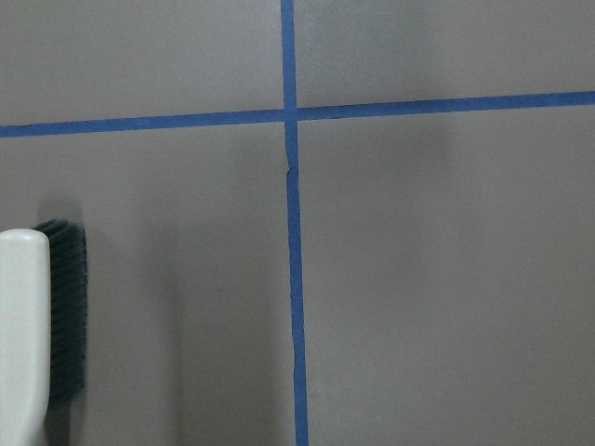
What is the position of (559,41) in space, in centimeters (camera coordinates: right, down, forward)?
(19.6, -13.6, 32.3)

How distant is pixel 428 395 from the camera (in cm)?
33.3

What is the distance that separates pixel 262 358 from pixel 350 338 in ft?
0.24

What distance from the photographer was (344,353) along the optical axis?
0.34 m

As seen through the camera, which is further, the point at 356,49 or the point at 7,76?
the point at 7,76

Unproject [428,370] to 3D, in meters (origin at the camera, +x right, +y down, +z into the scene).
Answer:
(0.100, 0.115, 0.333)

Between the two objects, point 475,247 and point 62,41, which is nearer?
point 475,247

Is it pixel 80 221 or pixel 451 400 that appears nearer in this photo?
pixel 451 400

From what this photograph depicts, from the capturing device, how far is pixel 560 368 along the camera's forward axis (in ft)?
1.07

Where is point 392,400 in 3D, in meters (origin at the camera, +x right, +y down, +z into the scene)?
(0.073, 0.140, 0.336)

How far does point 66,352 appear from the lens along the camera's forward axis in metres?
0.35

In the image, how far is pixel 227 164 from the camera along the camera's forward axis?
0.34 m

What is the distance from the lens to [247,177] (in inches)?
13.51

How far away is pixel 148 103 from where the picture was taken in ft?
1.15

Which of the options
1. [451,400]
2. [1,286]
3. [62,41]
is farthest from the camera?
[62,41]

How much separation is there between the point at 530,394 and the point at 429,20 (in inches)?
11.68

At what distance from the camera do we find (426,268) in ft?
1.09

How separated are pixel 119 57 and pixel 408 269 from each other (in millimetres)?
289

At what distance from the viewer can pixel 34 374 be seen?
0.30 meters

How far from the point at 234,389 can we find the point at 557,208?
0.943ft

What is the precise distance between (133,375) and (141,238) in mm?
113

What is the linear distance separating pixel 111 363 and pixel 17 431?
7.6 cm

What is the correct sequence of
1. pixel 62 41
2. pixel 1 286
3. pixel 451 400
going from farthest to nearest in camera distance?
pixel 62 41
pixel 451 400
pixel 1 286
